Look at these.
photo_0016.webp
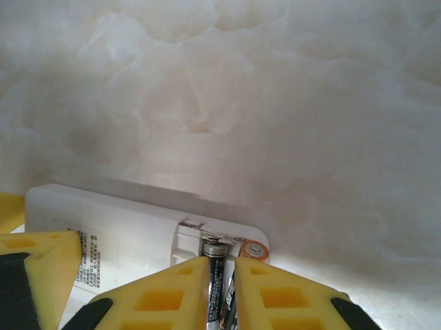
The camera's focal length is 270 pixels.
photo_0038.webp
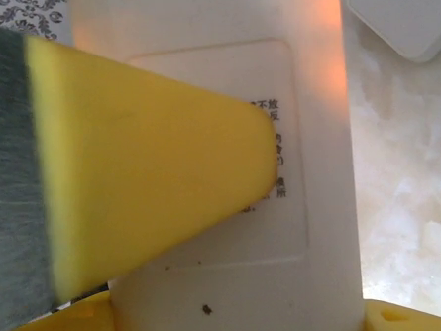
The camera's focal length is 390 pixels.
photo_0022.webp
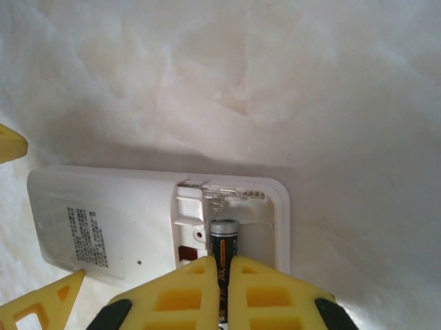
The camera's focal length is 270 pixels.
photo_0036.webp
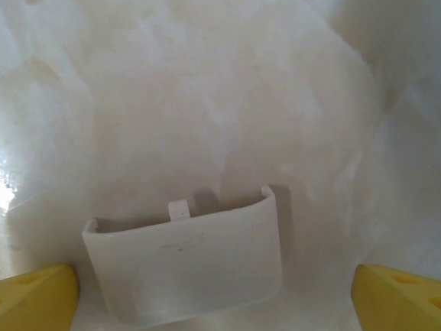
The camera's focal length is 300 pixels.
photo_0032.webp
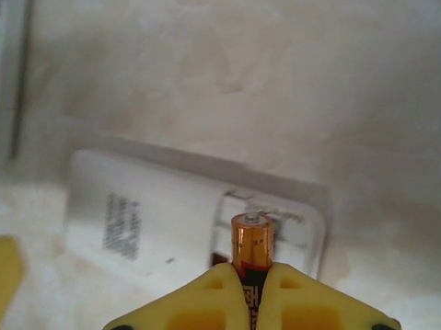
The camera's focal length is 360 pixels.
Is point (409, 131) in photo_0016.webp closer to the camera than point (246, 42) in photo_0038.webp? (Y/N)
N
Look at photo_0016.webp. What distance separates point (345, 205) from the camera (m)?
About 0.103 m
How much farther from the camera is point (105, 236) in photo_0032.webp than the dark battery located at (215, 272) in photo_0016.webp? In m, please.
0.059 m
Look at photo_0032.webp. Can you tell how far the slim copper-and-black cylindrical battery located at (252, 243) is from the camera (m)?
About 0.090 m
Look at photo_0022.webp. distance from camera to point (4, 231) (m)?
About 0.186 m
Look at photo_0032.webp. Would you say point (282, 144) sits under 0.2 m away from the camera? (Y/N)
Y
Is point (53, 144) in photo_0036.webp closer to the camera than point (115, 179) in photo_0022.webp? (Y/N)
Y
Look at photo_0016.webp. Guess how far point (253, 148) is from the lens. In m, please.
About 0.113 m
